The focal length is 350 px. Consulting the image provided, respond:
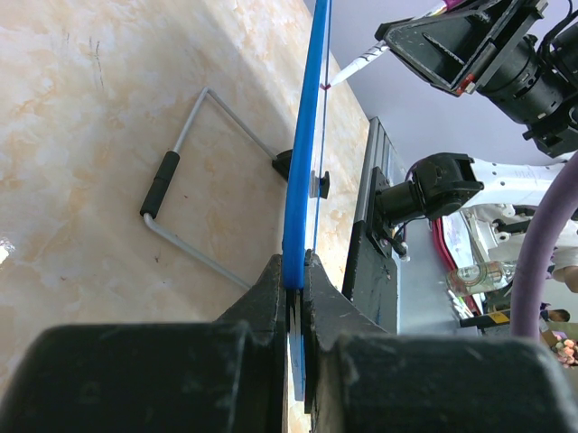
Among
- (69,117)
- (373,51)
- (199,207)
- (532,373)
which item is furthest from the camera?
(373,51)

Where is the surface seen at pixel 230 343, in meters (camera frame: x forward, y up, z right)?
(0.036, -0.013, -0.006)

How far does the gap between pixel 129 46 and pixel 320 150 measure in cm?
28.1

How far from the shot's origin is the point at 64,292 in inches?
6.55

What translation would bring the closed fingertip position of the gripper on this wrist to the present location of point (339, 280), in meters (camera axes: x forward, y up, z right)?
(0.260, -0.054, 0.052)

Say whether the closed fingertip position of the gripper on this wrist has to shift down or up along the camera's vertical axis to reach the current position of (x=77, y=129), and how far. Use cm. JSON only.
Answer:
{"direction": "up", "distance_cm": 6.9}

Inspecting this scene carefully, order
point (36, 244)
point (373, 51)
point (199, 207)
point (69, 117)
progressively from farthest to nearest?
point (373, 51)
point (199, 207)
point (69, 117)
point (36, 244)

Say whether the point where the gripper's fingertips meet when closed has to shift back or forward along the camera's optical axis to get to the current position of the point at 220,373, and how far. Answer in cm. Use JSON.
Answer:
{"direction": "back", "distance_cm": 11.6}

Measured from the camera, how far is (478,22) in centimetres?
30.4

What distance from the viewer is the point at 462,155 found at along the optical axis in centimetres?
52.7

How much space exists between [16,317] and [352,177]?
477 millimetres

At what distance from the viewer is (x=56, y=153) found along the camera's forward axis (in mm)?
184

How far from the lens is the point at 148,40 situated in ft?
0.886

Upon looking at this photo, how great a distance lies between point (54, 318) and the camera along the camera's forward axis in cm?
16.0

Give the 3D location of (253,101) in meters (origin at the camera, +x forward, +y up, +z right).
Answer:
(0.375, 0.123, -0.043)

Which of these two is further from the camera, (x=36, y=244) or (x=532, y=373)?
(x=36, y=244)

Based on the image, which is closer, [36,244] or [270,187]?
[36,244]

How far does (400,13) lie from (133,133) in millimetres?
650

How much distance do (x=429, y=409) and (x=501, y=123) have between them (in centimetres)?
91.9

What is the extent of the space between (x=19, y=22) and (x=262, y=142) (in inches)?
8.28

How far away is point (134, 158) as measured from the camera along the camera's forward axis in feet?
0.736

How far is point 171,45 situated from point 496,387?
328mm

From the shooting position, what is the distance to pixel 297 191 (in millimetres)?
96

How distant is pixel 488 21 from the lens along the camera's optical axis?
0.301m

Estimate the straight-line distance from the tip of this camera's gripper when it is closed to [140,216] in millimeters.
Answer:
117

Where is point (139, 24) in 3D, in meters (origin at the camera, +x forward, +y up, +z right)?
(0.267, 0.147, -0.118)

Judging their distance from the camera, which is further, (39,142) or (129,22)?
(129,22)
